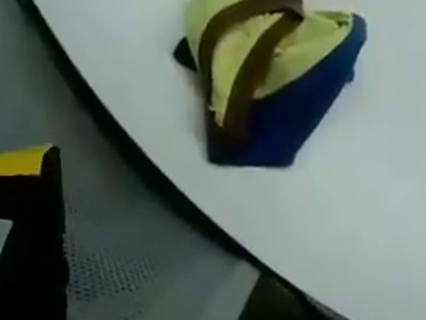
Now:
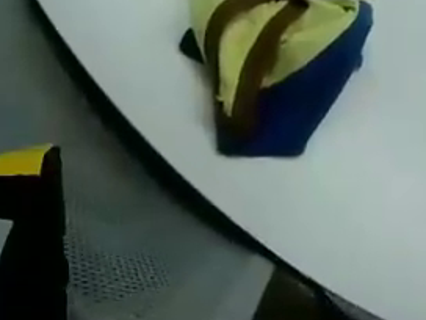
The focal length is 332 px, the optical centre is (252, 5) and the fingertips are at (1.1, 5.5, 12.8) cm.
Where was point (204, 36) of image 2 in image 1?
[198, 46]
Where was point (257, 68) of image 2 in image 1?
[250, 79]
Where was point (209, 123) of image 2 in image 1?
[200, 132]
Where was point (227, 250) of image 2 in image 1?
[214, 256]
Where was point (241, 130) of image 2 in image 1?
[233, 140]
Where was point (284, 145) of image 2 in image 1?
[275, 155]
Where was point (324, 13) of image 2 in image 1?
[318, 27]
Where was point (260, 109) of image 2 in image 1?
[252, 120]
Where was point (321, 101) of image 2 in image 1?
[312, 113]
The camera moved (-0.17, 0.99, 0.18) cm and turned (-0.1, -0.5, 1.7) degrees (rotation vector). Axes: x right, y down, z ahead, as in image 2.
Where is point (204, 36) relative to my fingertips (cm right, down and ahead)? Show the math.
Match in image 1: (198, 46)
Lens distortion: small
With the camera's turn undone = (198, 46) rotated by (0.1, 0.5, -1.7) degrees = (202, 47)
Disparity in y = 47 - 36 = 11 px
Pixels from centre = 47 - 5 = 42 px
Depth = (focal length · move down - pixels from centre · move ahead) / disparity = (332 · 0.99 - 42 · 0.18) / 11 = (328.68 - 7.56) / 11 = 321.12 / 11 = 29.2 cm
Right of the camera = (x - centre x) · depth / focal length = (204 - 252) · 29.2 / 332 = -4.2 cm
Down from the camera = (y - centre y) · depth / focal length = (36 - 5) · 29.2 / 332 = 2.7 cm
From the fingertips = (right, down, depth) - fingertips = (-4.2, 2.7, 29.2) - (1.1, 5.5, 12.8) = (-5.3, -2.8, 16.4) cm
Between the fingers? no
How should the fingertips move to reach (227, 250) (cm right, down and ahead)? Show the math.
Match in image 1: (214, 256)
Lens distortion: too large to triangulate
Estimated depth ≈ 19.9 cm
Right of the camera ≈ -1.9 cm
Down from the camera ≈ 18.4 cm
From the fingertips = (right, down, depth) - fingertips = (-1.9, 18.4, 19.9) - (1.1, 5.5, 12.8) = (-3.0, 12.9, 7.1) cm
Between the fingers? no
